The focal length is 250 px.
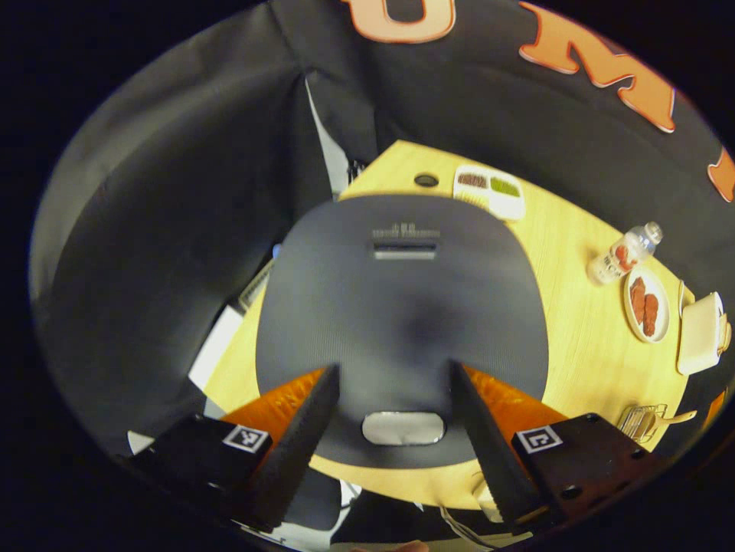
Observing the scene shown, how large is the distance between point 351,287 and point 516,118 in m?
0.556

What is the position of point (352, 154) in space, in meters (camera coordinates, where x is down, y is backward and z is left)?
(-0.594, -0.940, 0.076)

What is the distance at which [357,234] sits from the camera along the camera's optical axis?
203 millimetres

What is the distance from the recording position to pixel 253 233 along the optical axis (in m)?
0.905

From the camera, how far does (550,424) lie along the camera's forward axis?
5.9 centimetres

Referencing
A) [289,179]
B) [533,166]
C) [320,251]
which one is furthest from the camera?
[289,179]

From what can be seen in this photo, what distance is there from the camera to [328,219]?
21.4cm

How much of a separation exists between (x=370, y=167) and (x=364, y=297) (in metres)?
0.488

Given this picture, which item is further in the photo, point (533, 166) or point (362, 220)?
point (533, 166)

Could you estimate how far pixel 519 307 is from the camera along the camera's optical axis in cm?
15.8

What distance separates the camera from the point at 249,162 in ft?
2.108

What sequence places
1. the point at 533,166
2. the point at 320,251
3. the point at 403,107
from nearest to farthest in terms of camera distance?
1. the point at 320,251
2. the point at 533,166
3. the point at 403,107

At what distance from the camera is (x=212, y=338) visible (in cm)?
94.9

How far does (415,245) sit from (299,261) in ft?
0.315

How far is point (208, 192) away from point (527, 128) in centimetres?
85.1

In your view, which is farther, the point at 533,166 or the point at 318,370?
the point at 533,166

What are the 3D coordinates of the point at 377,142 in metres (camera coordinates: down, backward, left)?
(-0.583, -0.815, -0.024)

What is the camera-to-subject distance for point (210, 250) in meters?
0.731

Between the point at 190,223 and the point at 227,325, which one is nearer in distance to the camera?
the point at 190,223

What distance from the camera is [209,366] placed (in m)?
0.899

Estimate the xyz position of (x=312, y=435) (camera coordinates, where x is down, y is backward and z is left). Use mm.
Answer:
(89, -95, 30)

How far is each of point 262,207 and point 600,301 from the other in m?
1.070

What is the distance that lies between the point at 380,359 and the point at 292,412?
7.5cm
